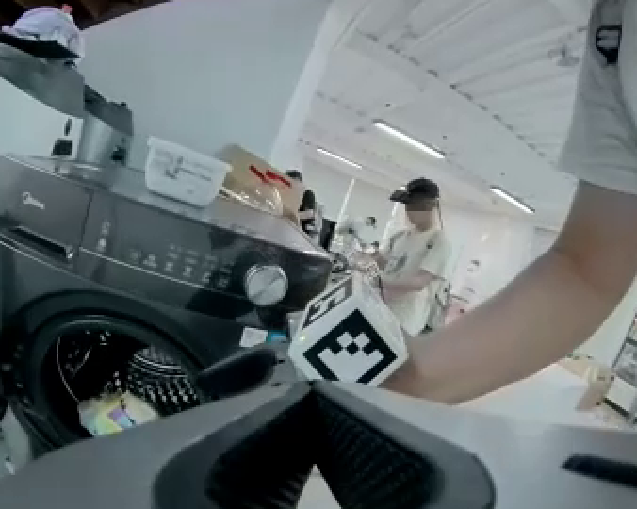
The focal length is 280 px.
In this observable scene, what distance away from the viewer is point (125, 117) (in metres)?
1.140

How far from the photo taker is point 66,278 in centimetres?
34.3

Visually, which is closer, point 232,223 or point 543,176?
point 232,223

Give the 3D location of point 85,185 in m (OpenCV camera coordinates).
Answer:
(-0.333, -0.095, 0.328)

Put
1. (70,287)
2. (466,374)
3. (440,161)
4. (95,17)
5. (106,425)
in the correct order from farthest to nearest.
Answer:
(440,161) > (95,17) > (106,425) > (70,287) > (466,374)

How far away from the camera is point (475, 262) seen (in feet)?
17.152

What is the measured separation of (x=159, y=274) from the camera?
380 millimetres

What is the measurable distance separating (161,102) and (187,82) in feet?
0.665

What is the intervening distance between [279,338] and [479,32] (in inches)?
92.64

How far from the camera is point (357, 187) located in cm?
524.1

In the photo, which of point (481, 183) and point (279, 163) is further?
point (481, 183)

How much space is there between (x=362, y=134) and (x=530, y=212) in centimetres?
311.3

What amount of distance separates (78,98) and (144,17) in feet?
3.888

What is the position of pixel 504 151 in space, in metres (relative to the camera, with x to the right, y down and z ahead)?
(2.196, -1.178, 2.908)

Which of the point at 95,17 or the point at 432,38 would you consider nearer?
the point at 95,17

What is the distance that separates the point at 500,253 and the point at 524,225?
2.269 feet

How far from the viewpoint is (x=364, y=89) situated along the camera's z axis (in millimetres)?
2832

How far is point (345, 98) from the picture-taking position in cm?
324.1

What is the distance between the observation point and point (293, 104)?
1.722 meters

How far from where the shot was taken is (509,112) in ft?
7.452

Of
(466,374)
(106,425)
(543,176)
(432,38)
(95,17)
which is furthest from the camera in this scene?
(543,176)

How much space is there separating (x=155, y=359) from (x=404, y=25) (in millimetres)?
2634

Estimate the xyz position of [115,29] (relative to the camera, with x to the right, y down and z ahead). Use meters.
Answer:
(-1.215, -1.353, 1.180)
